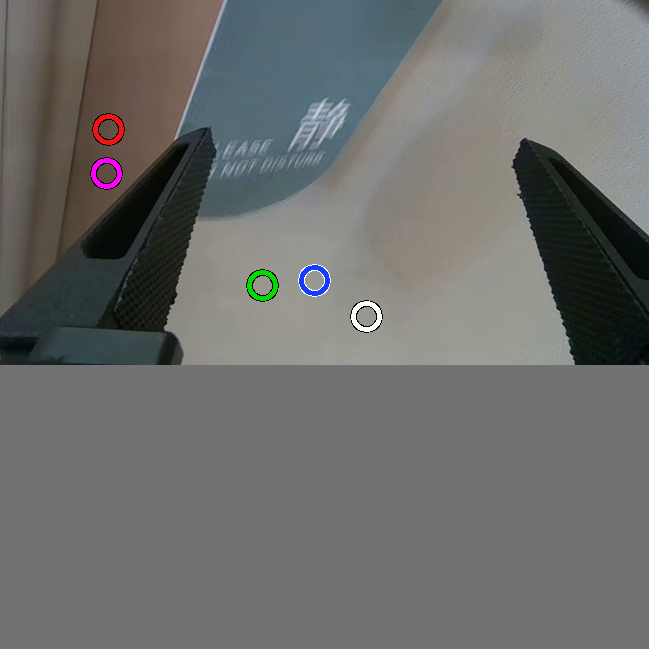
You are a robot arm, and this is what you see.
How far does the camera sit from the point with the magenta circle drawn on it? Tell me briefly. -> Approximately 57.5 cm.
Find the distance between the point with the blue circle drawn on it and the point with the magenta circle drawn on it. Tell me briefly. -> Straight line: 44.7 cm.
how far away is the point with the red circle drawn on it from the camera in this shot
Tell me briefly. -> Somewhere near 54.1 cm.
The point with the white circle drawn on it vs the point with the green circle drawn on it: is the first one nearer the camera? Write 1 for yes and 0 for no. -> 1
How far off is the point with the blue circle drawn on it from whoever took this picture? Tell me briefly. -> Around 25.3 cm.
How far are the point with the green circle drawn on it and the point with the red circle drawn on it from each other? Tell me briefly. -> I'd say 38.0 cm.
